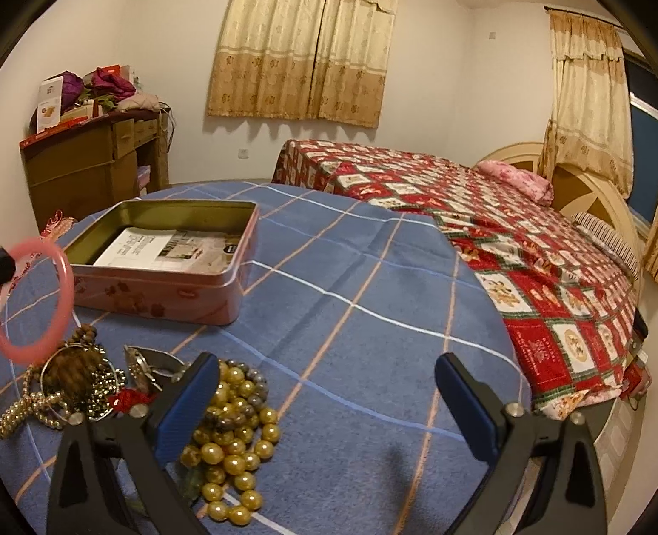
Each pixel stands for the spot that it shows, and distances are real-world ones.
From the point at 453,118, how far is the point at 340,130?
1.387 metres

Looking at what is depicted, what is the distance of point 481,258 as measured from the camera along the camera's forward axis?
359 millimetres

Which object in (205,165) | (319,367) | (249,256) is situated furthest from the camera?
(205,165)

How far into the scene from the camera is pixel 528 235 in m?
0.602

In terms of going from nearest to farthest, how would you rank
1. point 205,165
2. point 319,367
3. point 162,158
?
point 319,367, point 162,158, point 205,165

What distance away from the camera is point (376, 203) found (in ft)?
1.746

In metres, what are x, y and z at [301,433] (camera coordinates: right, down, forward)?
(-0.016, 0.097, 0.131)

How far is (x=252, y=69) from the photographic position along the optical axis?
158.9 centimetres

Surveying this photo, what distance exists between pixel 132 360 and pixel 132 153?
1.398 m

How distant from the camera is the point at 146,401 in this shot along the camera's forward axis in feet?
0.356

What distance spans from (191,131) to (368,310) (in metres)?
2.277

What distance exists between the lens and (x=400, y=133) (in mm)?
2370

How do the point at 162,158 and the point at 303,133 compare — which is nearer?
the point at 162,158

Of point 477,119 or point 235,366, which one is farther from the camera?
point 477,119

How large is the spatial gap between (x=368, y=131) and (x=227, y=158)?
1.346 m

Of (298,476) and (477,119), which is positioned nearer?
(298,476)

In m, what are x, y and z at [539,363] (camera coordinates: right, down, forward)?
(0.238, 0.103, 0.206)

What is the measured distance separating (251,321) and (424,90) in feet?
9.498

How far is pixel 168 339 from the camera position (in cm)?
16.9

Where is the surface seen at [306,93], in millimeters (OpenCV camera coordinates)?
(-182, -1468, 1845)

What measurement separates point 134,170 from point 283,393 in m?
1.475

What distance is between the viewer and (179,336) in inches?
6.86

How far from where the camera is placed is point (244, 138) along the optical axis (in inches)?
78.19
